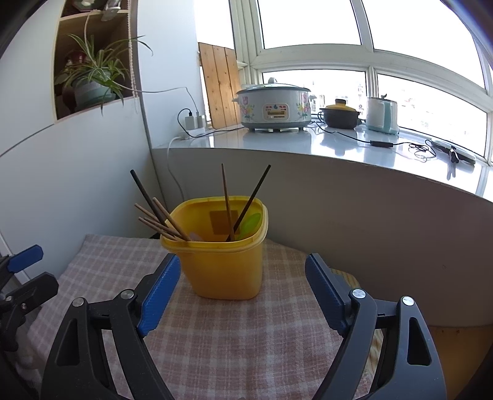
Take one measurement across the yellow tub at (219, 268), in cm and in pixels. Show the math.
Physical span: about 12.7 cm
Edges: (161, 245), (262, 249)
Apparent span = sqrt((262 - 161)^2 + (249 - 245)^2) = 101 px
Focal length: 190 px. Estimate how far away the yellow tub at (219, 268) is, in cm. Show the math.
Distance from the camera = focal length * physical span / apparent span = 190 * 12.7 / 101 = 23.9 cm
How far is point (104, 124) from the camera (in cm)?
42.6
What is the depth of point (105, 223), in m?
0.50
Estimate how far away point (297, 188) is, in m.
0.36
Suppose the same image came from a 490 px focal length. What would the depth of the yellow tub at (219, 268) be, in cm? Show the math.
Distance from the camera = focal length * physical span / apparent span = 490 * 12.7 / 101 = 61.6 cm
